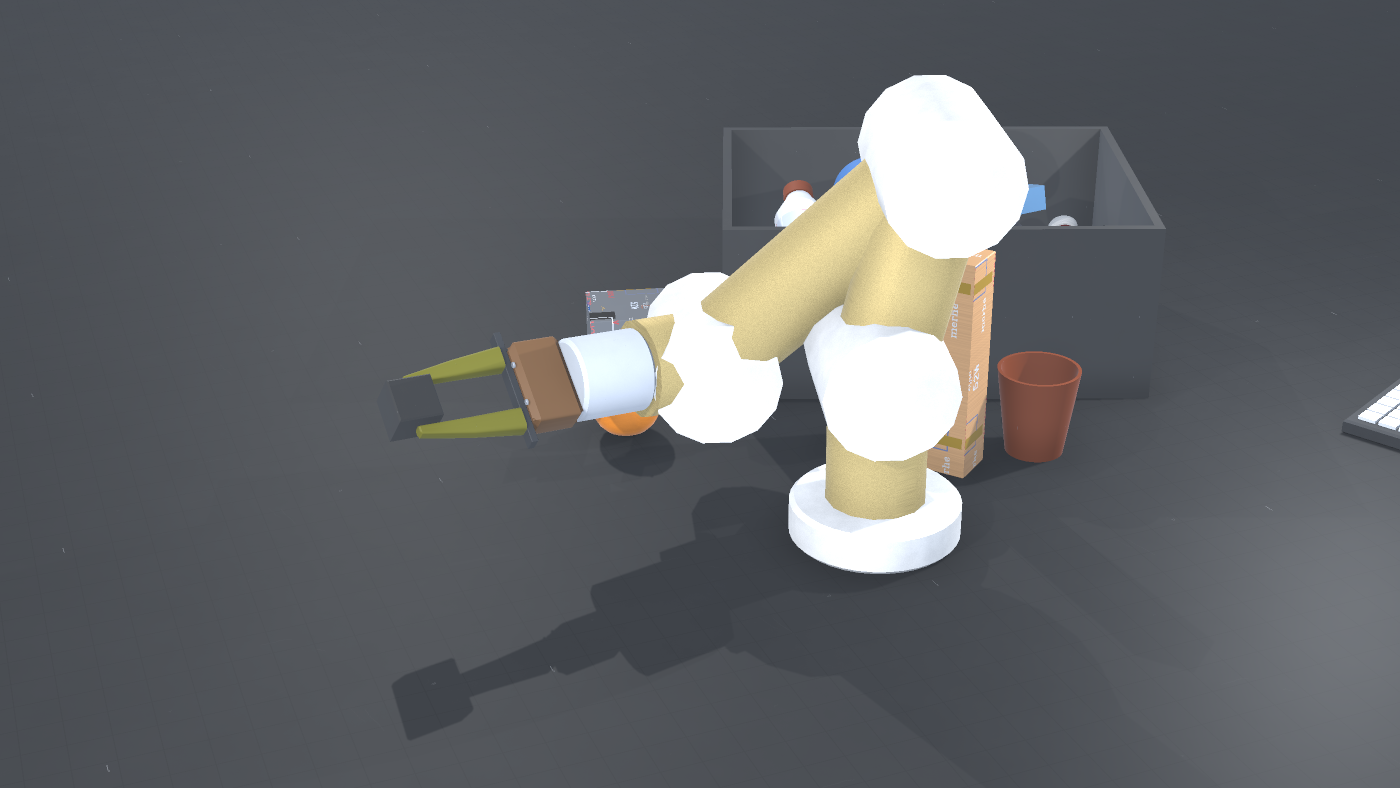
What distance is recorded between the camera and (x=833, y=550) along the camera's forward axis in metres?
1.531

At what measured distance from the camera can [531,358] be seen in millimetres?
1554

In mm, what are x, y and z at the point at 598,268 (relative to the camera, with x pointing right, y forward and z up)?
(-111, 2120, 138)

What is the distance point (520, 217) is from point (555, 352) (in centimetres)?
72.8

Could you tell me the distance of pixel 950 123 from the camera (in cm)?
138.3

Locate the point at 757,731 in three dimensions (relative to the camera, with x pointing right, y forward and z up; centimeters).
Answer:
(4.0, 134.3, -23.5)

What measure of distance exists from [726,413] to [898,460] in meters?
0.158

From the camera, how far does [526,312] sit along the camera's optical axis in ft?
6.598

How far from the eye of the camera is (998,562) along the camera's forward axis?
154.7cm

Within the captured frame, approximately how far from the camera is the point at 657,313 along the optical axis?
1.643 meters

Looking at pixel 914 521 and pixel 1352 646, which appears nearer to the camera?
pixel 1352 646

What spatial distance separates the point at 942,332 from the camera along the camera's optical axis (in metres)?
1.491

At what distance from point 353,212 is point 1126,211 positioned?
3.023 feet

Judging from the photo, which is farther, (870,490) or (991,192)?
(870,490)

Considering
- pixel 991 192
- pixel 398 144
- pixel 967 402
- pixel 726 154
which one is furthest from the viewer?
pixel 398 144

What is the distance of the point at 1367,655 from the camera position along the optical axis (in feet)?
4.668

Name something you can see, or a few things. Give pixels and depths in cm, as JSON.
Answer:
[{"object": "cube", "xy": [408, 406], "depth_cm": 148.8}]

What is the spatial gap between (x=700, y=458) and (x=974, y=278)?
0.976 ft
